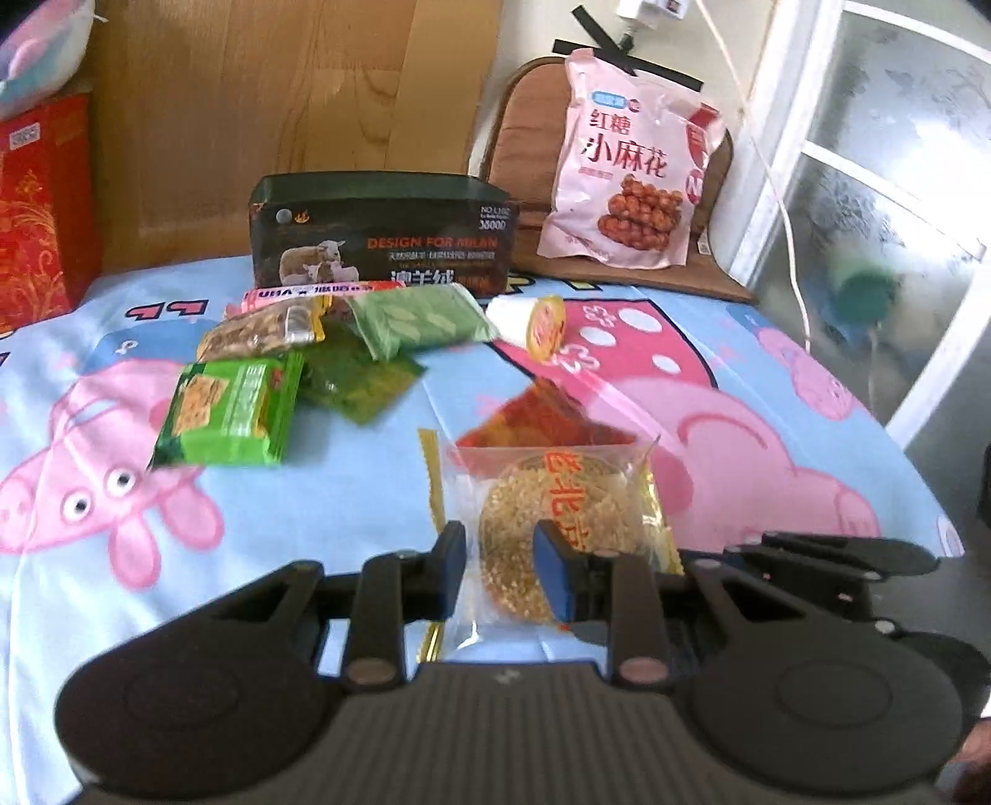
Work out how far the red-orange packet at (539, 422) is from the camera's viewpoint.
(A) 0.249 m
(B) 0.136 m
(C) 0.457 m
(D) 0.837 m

A

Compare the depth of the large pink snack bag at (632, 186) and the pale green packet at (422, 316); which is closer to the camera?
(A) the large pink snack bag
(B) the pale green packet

B

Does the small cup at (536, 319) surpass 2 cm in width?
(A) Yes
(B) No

A

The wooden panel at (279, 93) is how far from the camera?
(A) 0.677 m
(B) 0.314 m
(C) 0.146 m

B

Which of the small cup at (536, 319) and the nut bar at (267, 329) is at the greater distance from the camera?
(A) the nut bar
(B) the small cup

B

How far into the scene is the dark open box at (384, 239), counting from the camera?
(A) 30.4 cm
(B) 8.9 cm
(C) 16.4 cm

A

